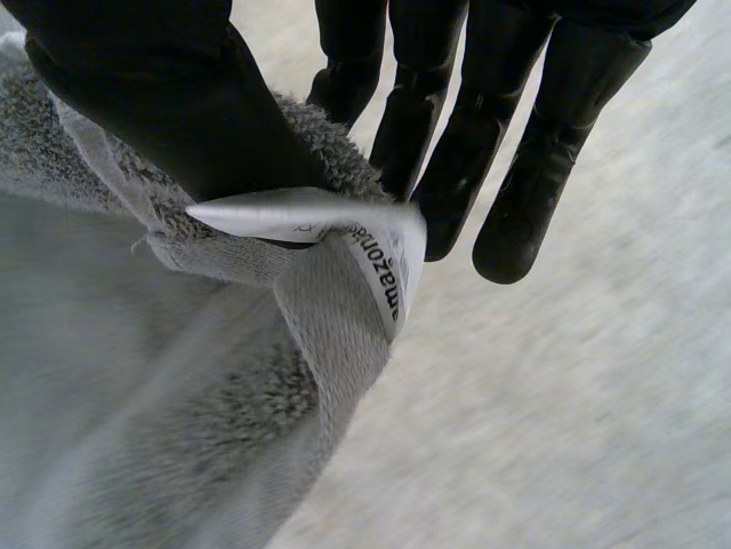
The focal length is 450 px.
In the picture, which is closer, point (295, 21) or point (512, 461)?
point (512, 461)

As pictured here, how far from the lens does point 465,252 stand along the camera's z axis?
1.933ft

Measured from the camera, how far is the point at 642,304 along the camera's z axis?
1.797 feet

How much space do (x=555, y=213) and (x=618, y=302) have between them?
0.441 feet

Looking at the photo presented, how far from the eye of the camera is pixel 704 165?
56.0 cm

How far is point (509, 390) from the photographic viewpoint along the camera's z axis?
0.556 m

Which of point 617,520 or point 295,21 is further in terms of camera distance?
point 295,21

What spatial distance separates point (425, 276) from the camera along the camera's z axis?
1.944 feet

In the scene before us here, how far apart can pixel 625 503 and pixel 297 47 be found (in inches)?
29.22

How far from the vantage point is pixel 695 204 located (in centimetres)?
55.5

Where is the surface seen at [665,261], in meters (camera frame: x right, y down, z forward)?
(0.375, -0.012, 0.551)

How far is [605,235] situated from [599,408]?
0.215 m

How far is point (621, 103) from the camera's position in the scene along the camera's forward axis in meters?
0.587

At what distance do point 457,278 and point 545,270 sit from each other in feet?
0.363

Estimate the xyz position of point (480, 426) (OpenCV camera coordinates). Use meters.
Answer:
(0.147, 0.192, 0.555)

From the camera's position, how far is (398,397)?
1.883ft
